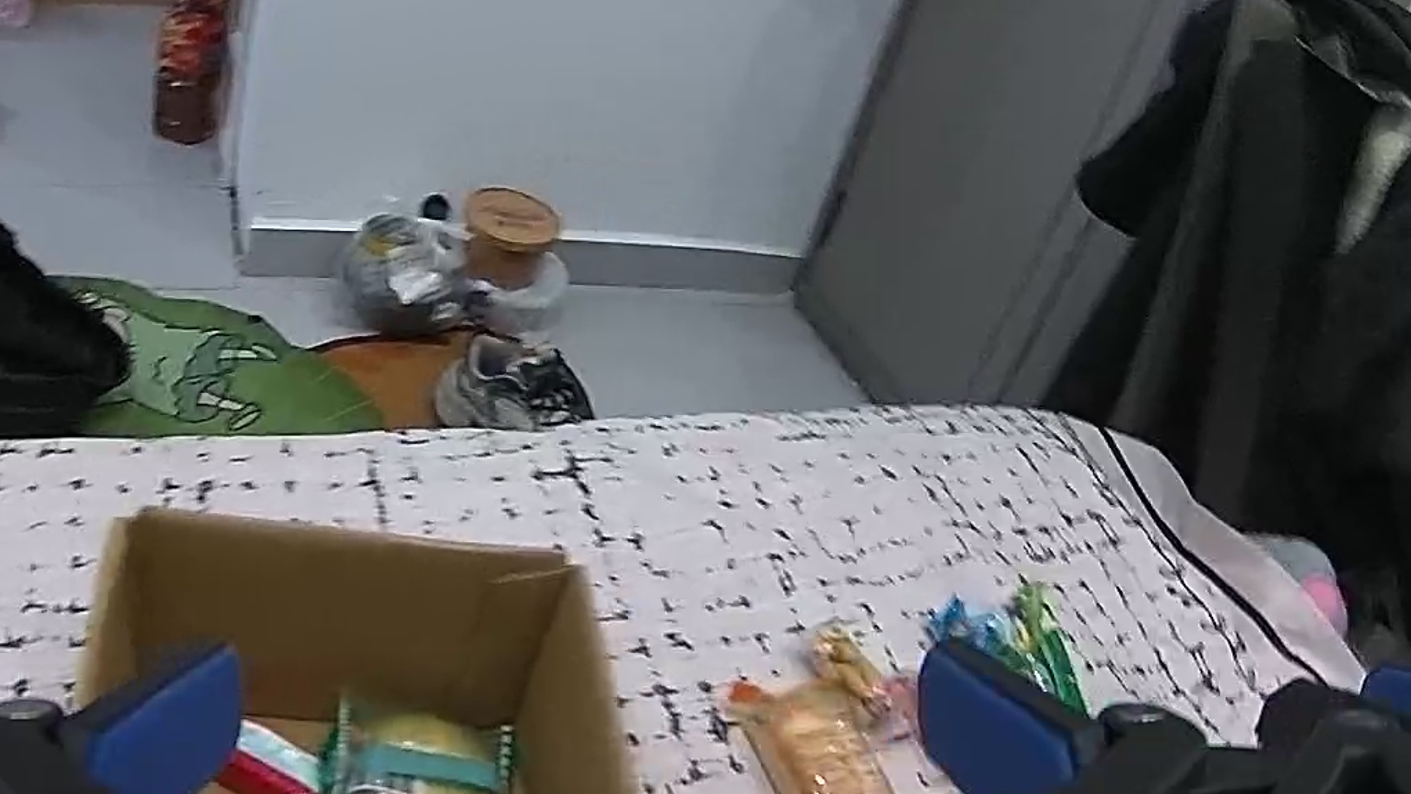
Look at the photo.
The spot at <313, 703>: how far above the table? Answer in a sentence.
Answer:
Its height is 0.6 inches.
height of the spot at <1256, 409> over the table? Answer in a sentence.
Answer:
It's 4.1 inches up.
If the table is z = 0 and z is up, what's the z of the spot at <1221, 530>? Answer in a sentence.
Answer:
It's 1.2 inches up.
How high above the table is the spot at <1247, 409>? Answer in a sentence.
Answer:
It's 3.9 inches up.
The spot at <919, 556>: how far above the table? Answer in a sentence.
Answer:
It's 0.0 inches up.
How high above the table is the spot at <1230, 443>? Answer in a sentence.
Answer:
It's 2.9 inches up.
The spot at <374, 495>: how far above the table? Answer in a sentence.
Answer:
It's 0.0 inches up.
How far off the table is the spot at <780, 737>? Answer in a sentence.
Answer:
Its height is 0.6 inches.
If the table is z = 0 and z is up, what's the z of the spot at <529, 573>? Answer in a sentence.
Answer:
It's 3.3 inches up.
